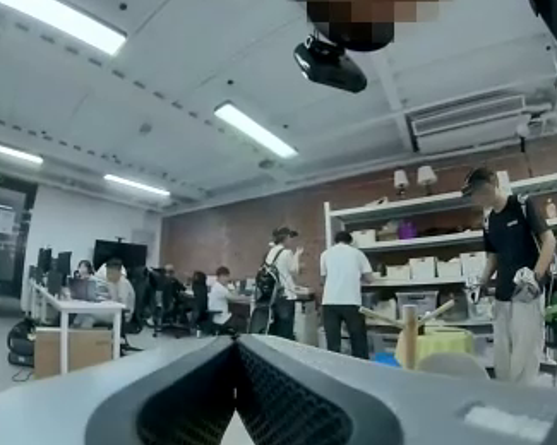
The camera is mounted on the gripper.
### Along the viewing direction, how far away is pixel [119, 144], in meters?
Roughly 3.298 m

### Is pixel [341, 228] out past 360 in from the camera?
No

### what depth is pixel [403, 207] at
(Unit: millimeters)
Roughly 2970 mm

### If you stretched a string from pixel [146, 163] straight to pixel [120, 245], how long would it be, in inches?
Roughly 88.8 in

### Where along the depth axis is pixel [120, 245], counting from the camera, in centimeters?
Roughly 506.9 cm

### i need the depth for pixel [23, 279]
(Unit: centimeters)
Roughly 356.1 cm

